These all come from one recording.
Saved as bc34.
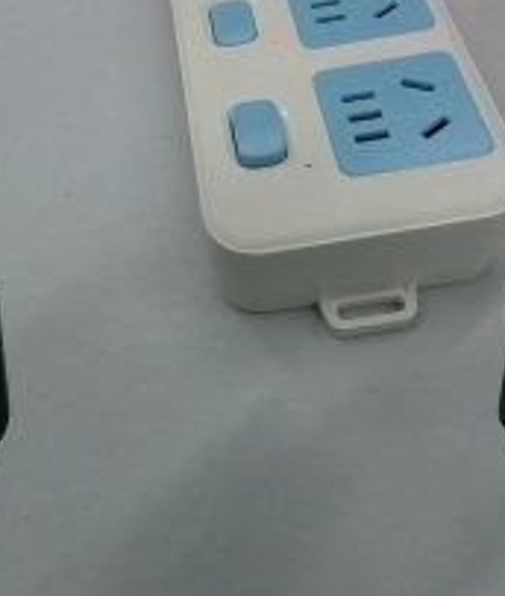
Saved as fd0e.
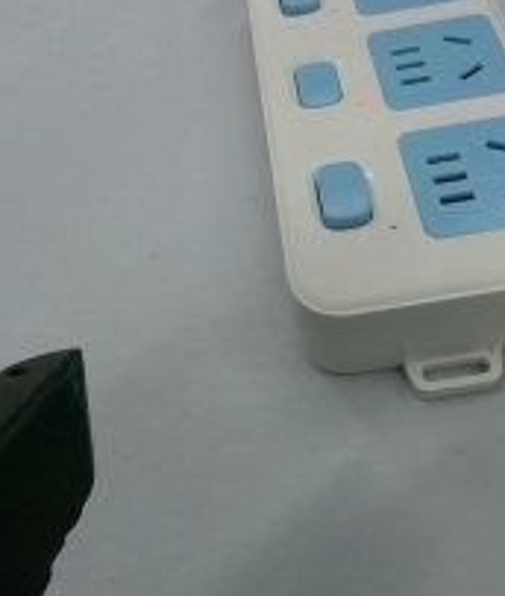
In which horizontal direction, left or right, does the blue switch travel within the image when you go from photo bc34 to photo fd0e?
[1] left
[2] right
[2]
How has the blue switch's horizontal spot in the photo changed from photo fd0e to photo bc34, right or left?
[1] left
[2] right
[1]
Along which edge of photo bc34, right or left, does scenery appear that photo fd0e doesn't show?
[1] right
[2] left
[1]
